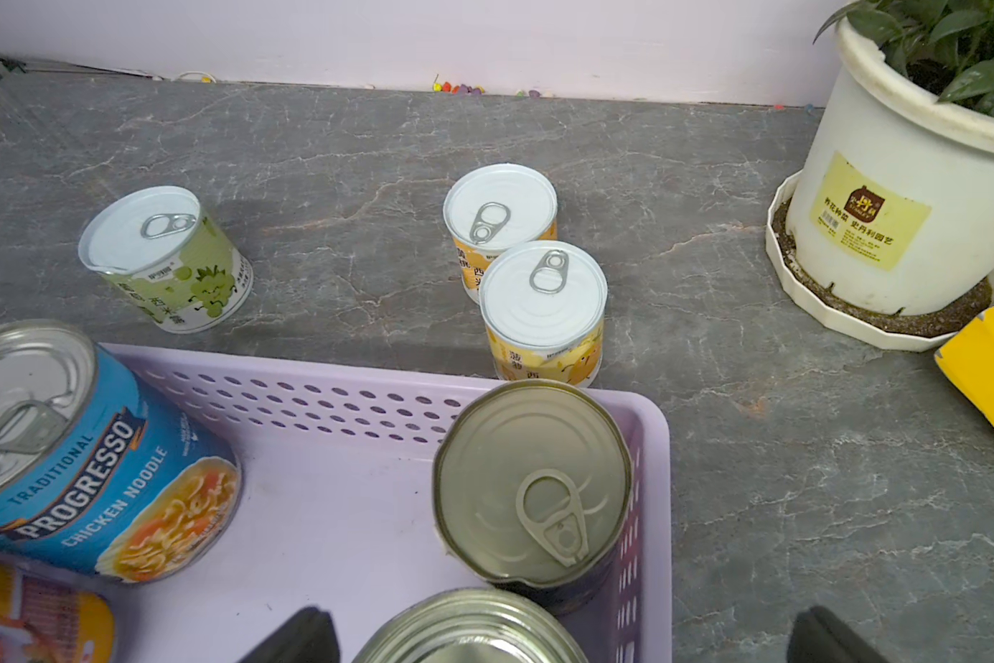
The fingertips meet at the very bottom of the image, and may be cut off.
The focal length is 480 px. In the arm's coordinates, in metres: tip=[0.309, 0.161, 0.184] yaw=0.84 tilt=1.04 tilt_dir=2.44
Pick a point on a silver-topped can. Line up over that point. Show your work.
Silver-topped can: at (532, 463)
Where the gripper would land: (567, 661)
Error right in the image ≈ -0.013 m
Error up in the image ≈ 0.059 m
Image right, in the arm's axes = (cos(yaw), sin(yaw)) = (cos(0.84), sin(0.84)) = (0.667, 0.745)
Image up, in the arm's axes = (-sin(yaw), cos(yaw)) = (-0.745, 0.667)
Move = error right * image right + error up * image up = -0.013 * (0.667, 0.745) + 0.059 * (-0.745, 0.667) = (-0.053, 0.030) m
Goal = tip + move = (0.309, 0.161) + (-0.053, 0.030) = (0.256, 0.191) m
Distance to move = sqrt((-0.053)^2 + 0.030^2) = 0.061 m
Lined up already (within 0.02 m)? 0.061 >= 0.02, so no
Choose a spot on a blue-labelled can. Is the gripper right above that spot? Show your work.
Blue-labelled can: at (30, 455)
Where the gripper would land: (567, 661)
Error right in the image ≈ -0.206 m
Error up in the image ≈ 0.062 m
Image right, in the arm's axes = (cos(yaw), sin(yaw)) = (cos(0.84), sin(0.84)) = (0.667, 0.745)
Image up, in the arm's axes = (-sin(yaw), cos(yaw)) = (-0.745, 0.667)
Move = error right * image right + error up * image up = -0.206 * (0.667, 0.745) + 0.062 * (-0.745, 0.667) = (-0.184, -0.112) m
Goal = tip + move = (0.309, 0.161) + (-0.184, -0.112) = (0.125, 0.049) m
Distance to move = sqrt((-0.184)^2 + (-0.112)^2) = 0.215 m
Lined up (within 0.02 m)? 0.215 >= 0.02, so no
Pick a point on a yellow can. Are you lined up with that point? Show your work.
Yellow can: at (504, 200)
Where the gripper would land: (567, 661)
Error right in the image ≈ -0.043 m
Error up in the image ≈ 0.250 m
Image right, in the arm's axes = (cos(yaw), sin(yaw)) = (cos(0.84), sin(0.84)) = (0.667, 0.745)
Image up, in the arm's axes = (-sin(yaw), cos(yaw)) = (-0.745, 0.667)
Move = error right * image right + error up * image up = -0.043 * (0.667, 0.745) + 0.250 * (-0.745, 0.667) = (-0.215, 0.135) m
Goal = tip + move = (0.309, 0.161) + (-0.215, 0.135) = (0.094, 0.296) m
Distance to move = sqrt((-0.215)^2 + 0.135^2) = 0.254 m
Lined up (within 0.02 m)? 0.254 >= 0.02, so no
